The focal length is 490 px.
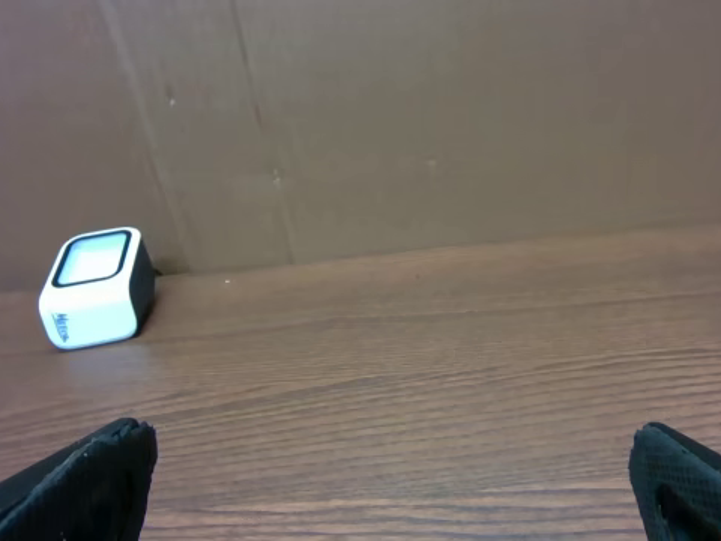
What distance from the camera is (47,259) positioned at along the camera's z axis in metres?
0.703

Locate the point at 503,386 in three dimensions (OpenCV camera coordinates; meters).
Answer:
(0.114, 0.092, 0.377)

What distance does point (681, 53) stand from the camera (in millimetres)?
521

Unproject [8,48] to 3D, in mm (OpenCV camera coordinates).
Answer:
(-396, -250, 580)

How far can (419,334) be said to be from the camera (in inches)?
18.23

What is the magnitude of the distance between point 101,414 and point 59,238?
357 millimetres

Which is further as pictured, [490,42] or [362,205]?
[362,205]

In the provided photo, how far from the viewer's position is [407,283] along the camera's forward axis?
563 millimetres

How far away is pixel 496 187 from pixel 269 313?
31.7cm

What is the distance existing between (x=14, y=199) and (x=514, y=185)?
64.5cm

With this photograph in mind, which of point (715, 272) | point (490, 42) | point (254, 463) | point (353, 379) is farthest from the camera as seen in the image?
point (490, 42)

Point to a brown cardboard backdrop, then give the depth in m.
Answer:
(527,122), 0.568 m

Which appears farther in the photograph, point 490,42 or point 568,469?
point 490,42

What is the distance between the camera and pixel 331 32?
54.3cm

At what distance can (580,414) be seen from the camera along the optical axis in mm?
336

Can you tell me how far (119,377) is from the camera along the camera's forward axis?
0.477 m

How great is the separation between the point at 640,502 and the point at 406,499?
23.4 cm

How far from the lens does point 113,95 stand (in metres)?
0.593
